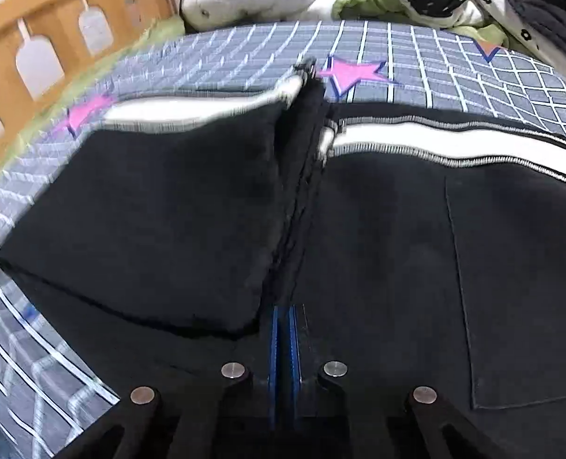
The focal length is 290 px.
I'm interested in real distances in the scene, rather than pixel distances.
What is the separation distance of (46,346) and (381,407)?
0.640 ft

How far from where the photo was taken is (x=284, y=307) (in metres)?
0.136

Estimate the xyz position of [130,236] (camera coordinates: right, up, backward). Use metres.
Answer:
(-0.097, -0.004, -0.166)

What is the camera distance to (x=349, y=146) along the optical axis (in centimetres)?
20.5

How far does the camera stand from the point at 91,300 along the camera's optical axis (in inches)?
5.77

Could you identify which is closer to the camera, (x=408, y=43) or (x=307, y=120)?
(x=307, y=120)

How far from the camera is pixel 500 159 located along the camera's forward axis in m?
0.167

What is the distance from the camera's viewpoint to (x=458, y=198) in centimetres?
16.5

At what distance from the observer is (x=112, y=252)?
0.161 meters

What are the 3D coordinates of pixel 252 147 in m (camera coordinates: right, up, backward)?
(-0.019, 0.053, -0.180)

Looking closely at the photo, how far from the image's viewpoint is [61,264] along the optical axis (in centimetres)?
16.2

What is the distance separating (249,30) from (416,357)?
0.581 metres

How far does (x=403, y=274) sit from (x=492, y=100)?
0.275 m

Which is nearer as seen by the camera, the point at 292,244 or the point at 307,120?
the point at 292,244

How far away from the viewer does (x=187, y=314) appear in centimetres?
13.6

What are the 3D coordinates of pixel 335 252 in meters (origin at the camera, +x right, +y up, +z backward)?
(0.028, -0.013, -0.154)

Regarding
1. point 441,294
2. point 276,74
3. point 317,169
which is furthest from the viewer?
point 276,74

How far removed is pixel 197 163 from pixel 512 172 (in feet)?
0.742

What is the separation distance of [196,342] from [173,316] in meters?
0.018

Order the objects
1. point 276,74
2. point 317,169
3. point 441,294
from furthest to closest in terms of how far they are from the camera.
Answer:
1. point 276,74
2. point 317,169
3. point 441,294

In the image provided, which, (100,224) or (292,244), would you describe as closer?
(292,244)

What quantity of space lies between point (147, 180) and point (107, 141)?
10.5 centimetres

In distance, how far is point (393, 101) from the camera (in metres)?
0.253
